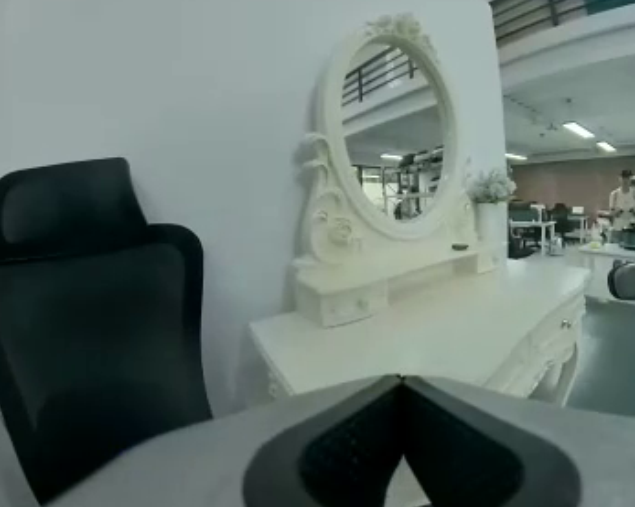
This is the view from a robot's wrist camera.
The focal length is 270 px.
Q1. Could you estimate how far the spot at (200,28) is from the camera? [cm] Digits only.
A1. 57.0

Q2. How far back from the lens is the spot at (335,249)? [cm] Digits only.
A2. 69.1

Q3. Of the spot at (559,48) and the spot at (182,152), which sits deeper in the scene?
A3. spot at (559,48)

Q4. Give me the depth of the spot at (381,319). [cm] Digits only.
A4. 59.2

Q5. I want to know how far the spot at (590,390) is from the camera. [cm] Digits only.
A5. 90.4

